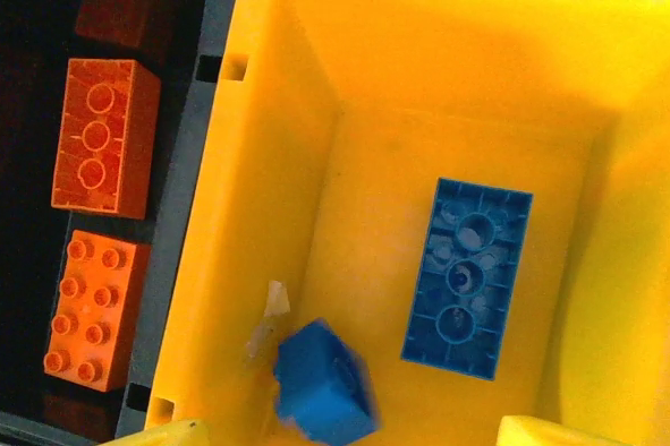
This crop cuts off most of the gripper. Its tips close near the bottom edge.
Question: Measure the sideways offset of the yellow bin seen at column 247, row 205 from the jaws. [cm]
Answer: left: 3 centimetres

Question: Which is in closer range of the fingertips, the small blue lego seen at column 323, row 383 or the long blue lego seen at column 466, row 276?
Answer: the small blue lego

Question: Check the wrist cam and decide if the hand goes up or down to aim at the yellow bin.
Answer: up

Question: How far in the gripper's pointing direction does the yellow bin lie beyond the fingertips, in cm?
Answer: 5 centimetres

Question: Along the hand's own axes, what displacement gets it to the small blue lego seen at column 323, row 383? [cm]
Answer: left: 1 centimetre, then down: 2 centimetres, then forward: 4 centimetres

